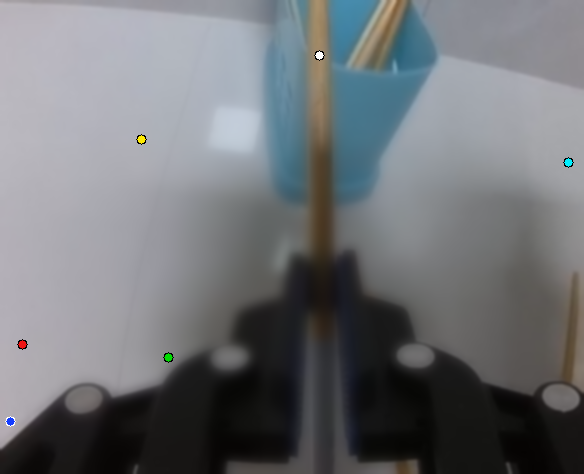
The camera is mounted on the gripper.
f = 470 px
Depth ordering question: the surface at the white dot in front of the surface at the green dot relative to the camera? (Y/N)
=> Y
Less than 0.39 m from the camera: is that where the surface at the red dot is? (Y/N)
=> Y
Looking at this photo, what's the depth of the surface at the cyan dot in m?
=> 0.384 m
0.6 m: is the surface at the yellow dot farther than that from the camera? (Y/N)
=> N
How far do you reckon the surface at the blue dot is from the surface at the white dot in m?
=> 0.272 m
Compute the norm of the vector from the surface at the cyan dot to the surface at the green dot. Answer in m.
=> 0.377 m
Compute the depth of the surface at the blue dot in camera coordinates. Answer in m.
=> 0.236 m
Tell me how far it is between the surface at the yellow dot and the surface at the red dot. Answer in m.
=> 0.172 m
